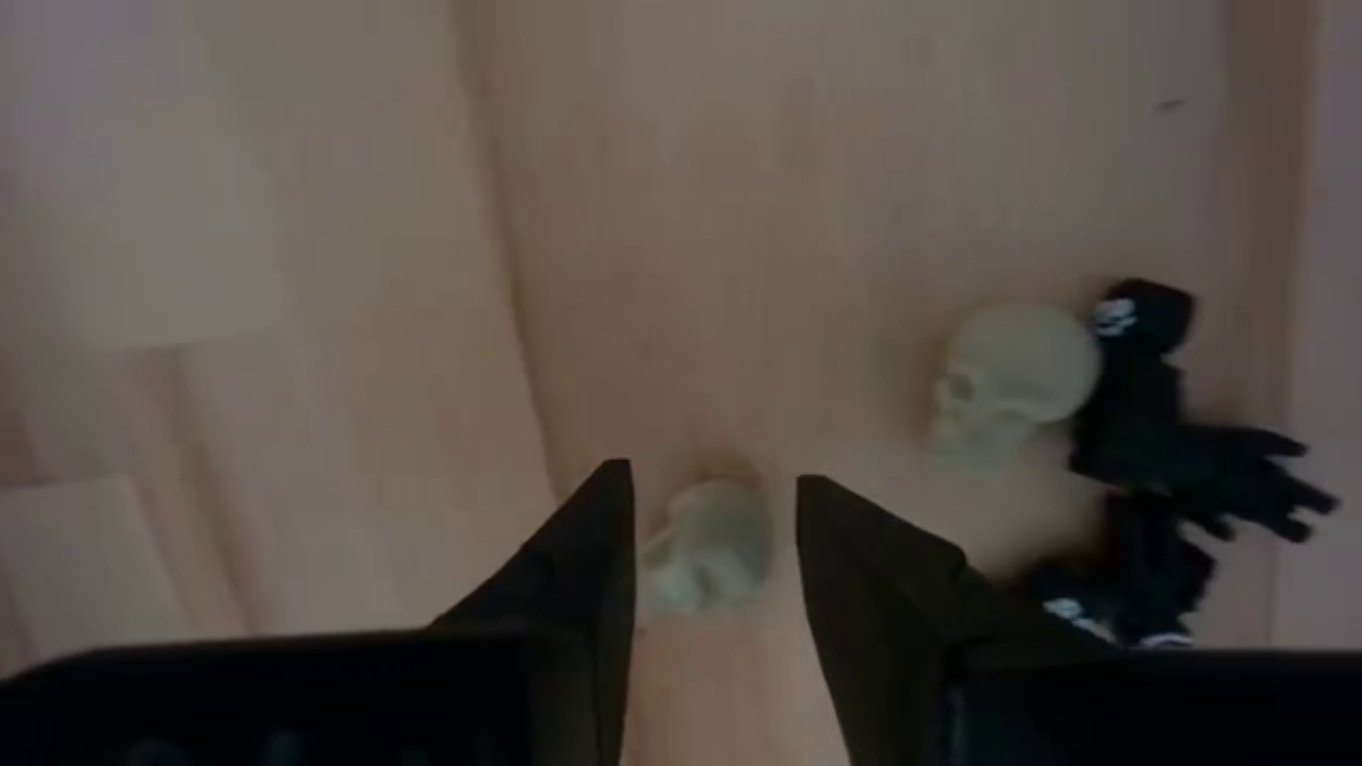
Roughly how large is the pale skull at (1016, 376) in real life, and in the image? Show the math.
Physical size ~ 2.5 cm
Endpoints: (1011, 450), (1023, 302)
Size in pixels = sqrt((1023 - 1011)**2 + (450 - 302)**2) = 148 px
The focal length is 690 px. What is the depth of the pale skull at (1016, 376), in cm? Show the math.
Distance from the camera = focal length * physical size / size in pixels = 690 * 2.5 / 148 = 11.7 cm
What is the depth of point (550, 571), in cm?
7.2
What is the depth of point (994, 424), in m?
0.116
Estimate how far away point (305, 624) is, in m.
0.152
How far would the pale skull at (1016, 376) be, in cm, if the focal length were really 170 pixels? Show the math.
Distance from the camera = focal length * physical size / size in pixels = 170 * 2.5 / 148 = 2.9 cm
